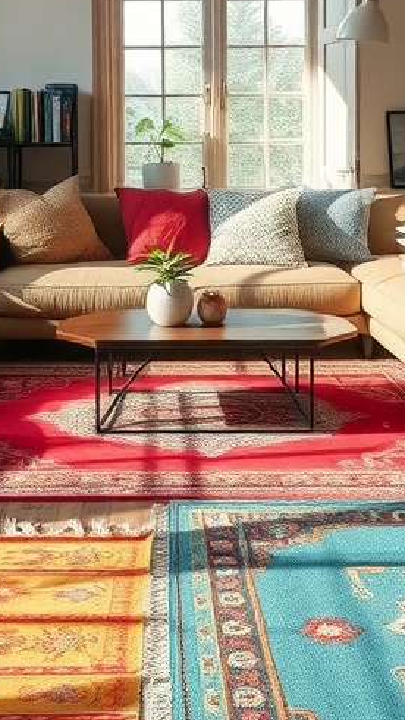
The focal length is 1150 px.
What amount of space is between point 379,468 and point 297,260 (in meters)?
1.92

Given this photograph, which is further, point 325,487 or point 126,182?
point 126,182

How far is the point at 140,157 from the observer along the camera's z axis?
6.70 meters

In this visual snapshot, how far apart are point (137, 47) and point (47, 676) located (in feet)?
16.2

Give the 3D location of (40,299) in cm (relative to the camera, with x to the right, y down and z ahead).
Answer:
(-72, -27, 504)

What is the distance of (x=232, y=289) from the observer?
5.08 m

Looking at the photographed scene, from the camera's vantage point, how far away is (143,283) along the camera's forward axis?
5054mm

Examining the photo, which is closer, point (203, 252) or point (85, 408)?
point (85, 408)

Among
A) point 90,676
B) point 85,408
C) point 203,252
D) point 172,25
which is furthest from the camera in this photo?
point 172,25

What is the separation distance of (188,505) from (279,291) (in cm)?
197

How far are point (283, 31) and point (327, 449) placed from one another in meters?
3.58

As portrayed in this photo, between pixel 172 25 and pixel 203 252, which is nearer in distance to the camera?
pixel 203 252

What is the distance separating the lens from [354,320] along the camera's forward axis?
5152 millimetres

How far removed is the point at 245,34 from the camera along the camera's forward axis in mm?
6606

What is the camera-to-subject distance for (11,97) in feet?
20.6

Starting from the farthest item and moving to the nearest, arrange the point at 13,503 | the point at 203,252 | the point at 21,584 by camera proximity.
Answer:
the point at 203,252 → the point at 13,503 → the point at 21,584

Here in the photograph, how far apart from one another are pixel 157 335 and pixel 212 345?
0.66 feet

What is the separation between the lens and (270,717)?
2116 mm

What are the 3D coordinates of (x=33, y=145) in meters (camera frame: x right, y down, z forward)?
(-0.97, -1.22, 6.43)

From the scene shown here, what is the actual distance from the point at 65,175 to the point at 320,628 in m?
4.53

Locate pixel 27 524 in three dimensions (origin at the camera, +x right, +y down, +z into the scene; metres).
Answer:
(-0.47, 0.44, 3.12)

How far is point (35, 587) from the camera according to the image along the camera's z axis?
107 inches

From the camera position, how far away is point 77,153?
6536 mm
